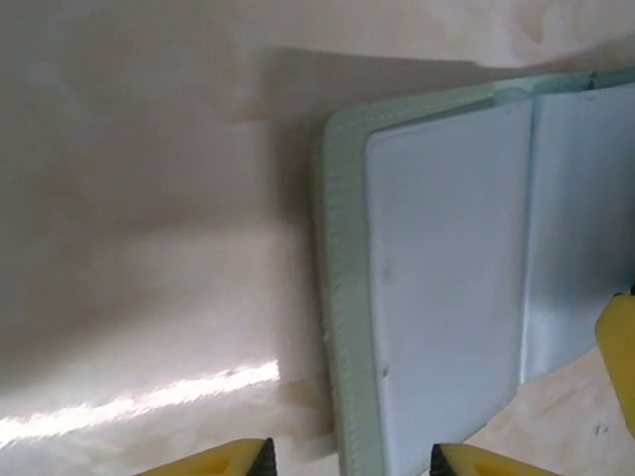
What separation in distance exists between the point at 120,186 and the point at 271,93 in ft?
0.11

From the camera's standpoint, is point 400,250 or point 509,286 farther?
point 509,286

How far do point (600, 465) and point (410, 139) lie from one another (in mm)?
215

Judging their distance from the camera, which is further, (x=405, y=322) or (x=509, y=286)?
(x=509, y=286)

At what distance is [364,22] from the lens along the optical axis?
120 millimetres

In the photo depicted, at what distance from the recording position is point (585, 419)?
22.7 centimetres

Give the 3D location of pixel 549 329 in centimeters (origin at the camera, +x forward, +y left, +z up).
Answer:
(17.4, -7.6, -3.0)

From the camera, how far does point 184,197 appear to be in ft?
0.36

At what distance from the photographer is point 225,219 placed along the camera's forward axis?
0.12 meters

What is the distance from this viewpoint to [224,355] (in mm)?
123

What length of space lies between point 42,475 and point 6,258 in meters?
0.04

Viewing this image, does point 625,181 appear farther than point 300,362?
Yes

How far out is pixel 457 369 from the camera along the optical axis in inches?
5.99

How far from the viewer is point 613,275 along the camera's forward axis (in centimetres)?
18.5

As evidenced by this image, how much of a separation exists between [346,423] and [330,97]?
77mm

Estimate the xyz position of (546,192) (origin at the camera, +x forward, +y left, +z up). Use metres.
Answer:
(0.154, -0.066, 0.013)

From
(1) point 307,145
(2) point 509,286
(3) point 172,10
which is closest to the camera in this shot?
(3) point 172,10

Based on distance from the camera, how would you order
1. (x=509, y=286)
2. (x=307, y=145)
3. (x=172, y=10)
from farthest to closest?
1. (x=509, y=286)
2. (x=307, y=145)
3. (x=172, y=10)

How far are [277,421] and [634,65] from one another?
0.15 meters

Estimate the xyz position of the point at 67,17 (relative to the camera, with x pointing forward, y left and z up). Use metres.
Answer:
(0.091, 0.040, 0.035)

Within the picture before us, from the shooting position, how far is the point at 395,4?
123mm

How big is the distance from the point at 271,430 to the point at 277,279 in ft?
0.13

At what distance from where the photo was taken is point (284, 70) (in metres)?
0.11
